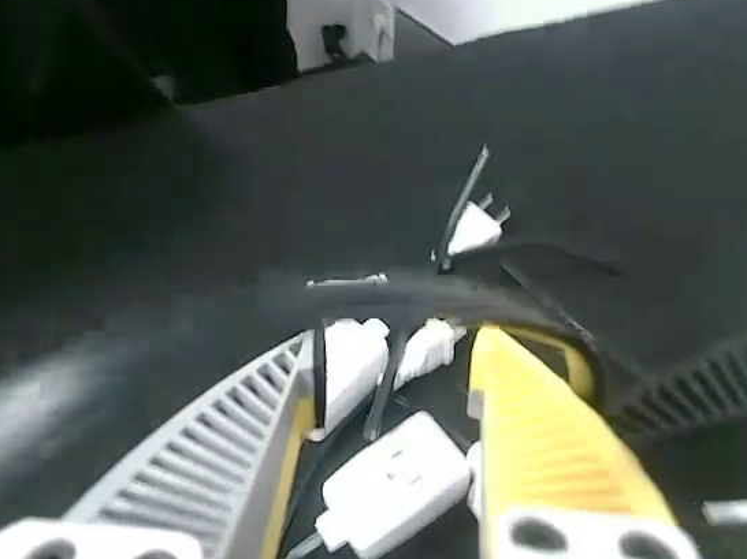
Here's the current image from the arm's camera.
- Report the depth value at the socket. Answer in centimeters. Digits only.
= 22.3
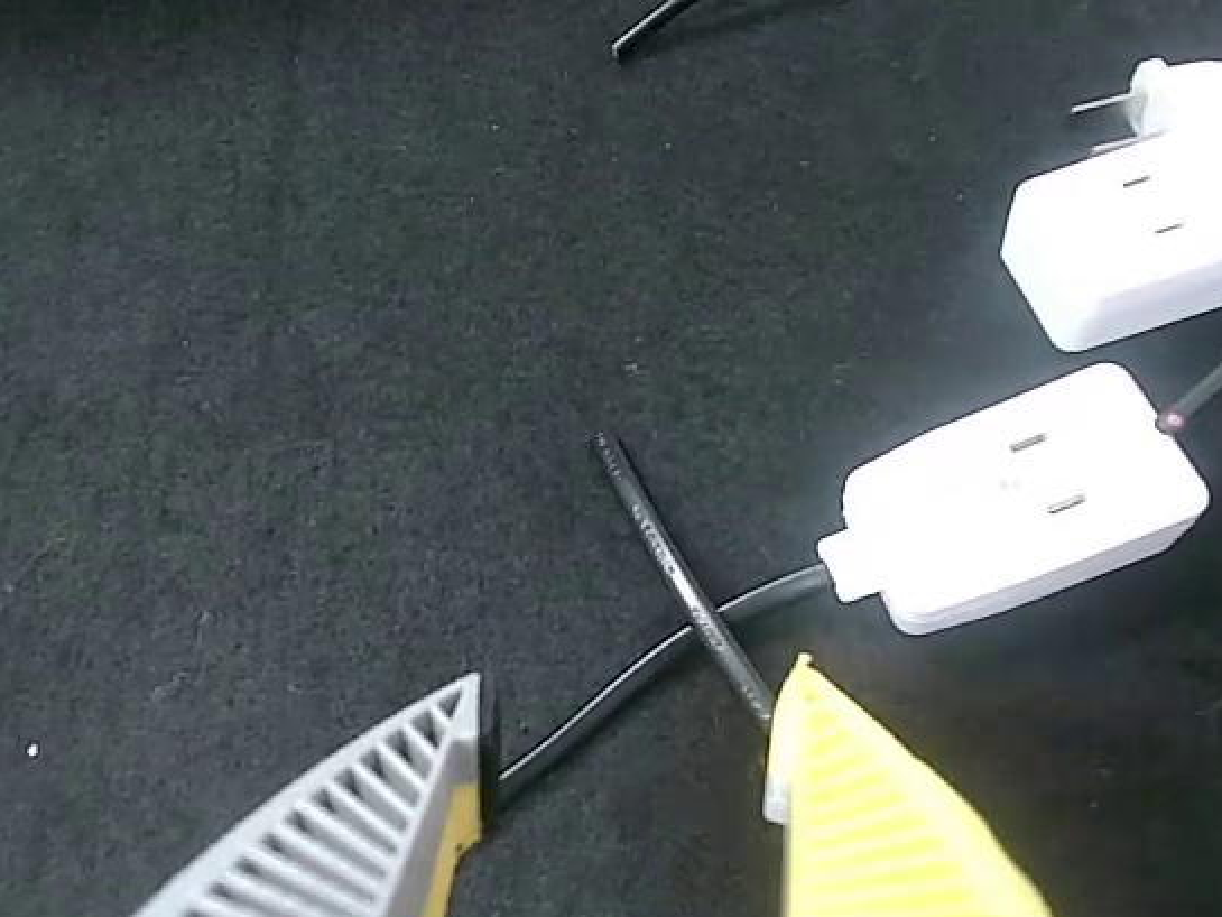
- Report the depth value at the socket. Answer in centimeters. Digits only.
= 16.2
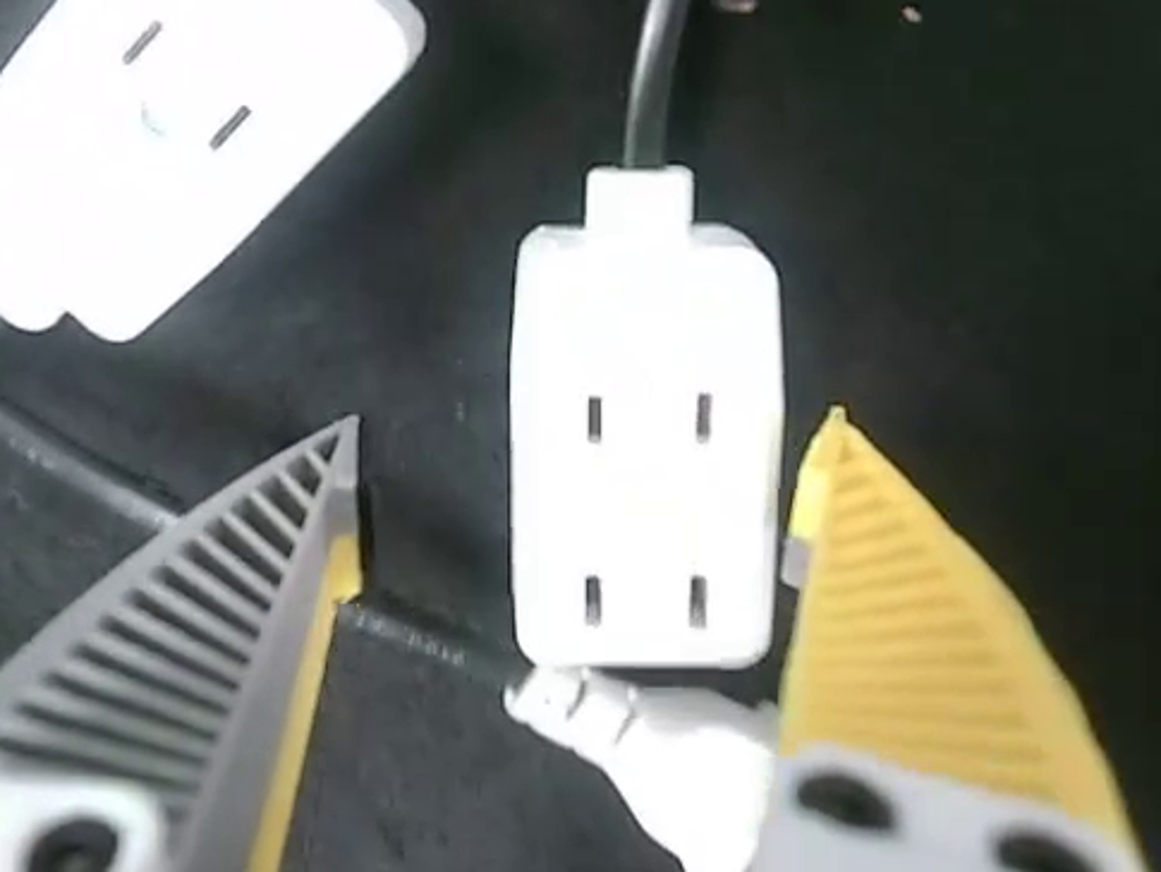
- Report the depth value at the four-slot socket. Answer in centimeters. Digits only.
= 11.5
